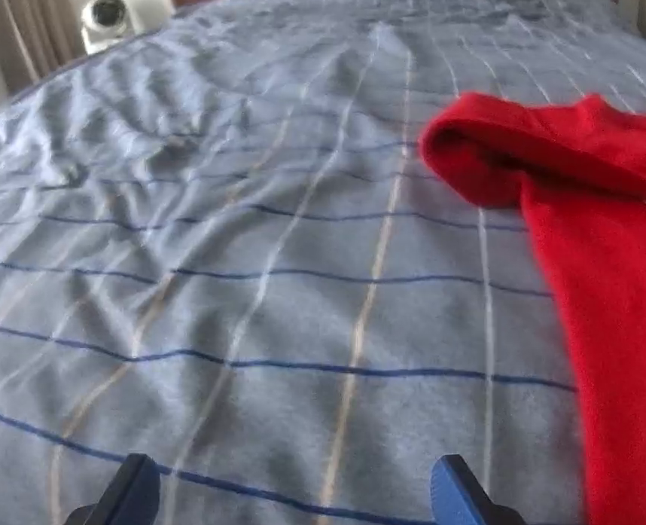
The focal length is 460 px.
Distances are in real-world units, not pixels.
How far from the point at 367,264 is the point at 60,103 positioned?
600 mm

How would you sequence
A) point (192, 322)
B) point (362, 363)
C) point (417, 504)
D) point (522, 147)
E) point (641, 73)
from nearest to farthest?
point (417, 504), point (362, 363), point (192, 322), point (522, 147), point (641, 73)

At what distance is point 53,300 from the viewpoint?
218mm

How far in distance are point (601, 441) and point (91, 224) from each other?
0.300 metres

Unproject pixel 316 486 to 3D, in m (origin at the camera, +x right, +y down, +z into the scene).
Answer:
(-0.001, 0.070, 0.134)

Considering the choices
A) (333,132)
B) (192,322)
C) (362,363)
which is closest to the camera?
(362,363)

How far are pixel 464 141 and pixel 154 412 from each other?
20.1 cm

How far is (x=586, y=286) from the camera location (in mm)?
180

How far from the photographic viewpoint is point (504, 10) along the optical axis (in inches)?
41.59

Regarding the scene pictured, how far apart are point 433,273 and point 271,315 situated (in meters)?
0.074

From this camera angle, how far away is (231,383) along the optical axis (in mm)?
167

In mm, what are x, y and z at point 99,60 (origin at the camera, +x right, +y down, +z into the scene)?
(-446, -438, 824)

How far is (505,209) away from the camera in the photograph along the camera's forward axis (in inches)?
9.62

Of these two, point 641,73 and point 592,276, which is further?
point 641,73

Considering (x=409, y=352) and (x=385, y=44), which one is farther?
(x=385, y=44)

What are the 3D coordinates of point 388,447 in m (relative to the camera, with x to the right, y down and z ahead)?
(0.022, 0.059, 0.141)

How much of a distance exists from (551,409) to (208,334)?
5.42 inches

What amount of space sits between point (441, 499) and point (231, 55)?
708mm

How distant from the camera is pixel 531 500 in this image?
0.394 feet

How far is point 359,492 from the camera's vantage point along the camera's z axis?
0.131 meters

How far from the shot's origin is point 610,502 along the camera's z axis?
0.361ft

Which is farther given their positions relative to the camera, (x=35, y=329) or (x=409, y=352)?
(x=35, y=329)

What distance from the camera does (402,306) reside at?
18.9cm
